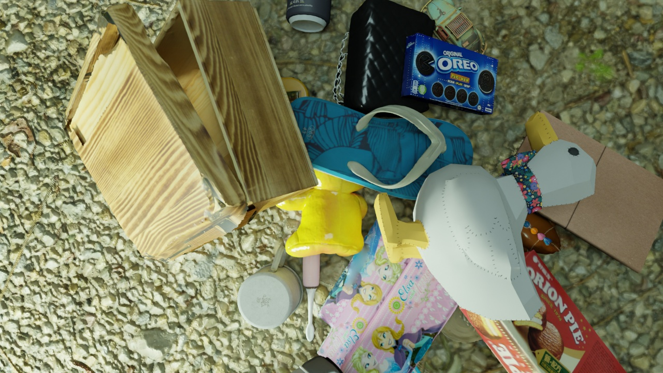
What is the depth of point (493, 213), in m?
0.50
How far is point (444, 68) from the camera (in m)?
0.64
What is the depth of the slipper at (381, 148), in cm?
61.6
